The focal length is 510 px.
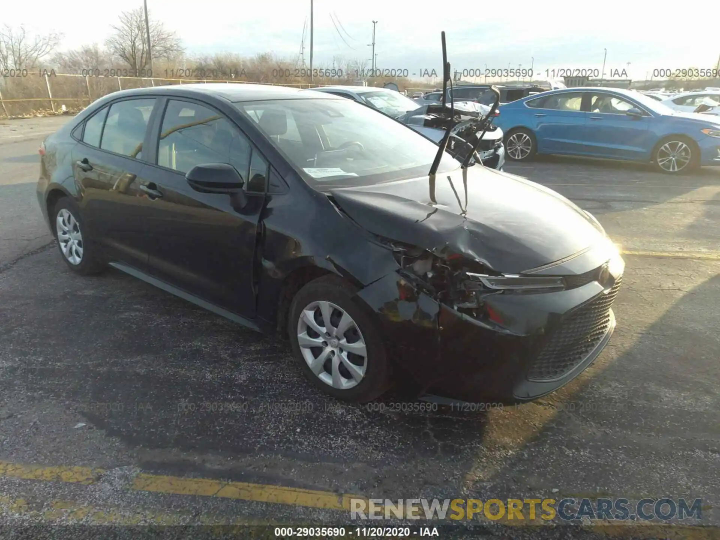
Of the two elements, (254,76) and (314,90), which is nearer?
(314,90)

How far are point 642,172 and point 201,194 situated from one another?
9.43m

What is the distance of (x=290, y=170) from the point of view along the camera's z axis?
2.95 m

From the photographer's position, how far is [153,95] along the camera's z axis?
12.6 feet

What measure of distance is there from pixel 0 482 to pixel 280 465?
4.05ft

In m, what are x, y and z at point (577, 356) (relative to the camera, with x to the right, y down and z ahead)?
(1.12, 0.45, 2.64)

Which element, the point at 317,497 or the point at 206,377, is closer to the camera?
the point at 317,497

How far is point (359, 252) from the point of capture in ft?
8.34

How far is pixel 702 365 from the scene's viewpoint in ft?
10.6

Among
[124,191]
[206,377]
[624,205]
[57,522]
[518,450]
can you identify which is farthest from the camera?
[624,205]

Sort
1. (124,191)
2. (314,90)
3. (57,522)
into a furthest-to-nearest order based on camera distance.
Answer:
1. (314,90)
2. (124,191)
3. (57,522)

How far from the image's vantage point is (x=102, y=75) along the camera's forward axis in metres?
31.9

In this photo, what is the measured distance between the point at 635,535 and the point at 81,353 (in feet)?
10.7

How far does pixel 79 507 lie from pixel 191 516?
487 mm

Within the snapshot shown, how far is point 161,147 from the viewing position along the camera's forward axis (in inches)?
142

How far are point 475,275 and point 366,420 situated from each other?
987mm

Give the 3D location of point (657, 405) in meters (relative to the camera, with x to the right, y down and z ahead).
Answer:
(1.64, 0.75, 2.83)

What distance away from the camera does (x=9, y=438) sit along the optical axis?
256cm

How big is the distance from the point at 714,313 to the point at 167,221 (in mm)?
4066

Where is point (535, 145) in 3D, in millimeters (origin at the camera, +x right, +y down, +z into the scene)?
(3784, -2678, 11086)

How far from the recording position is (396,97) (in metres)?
11.1

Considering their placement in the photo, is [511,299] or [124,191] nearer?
[511,299]

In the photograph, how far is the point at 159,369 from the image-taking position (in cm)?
319
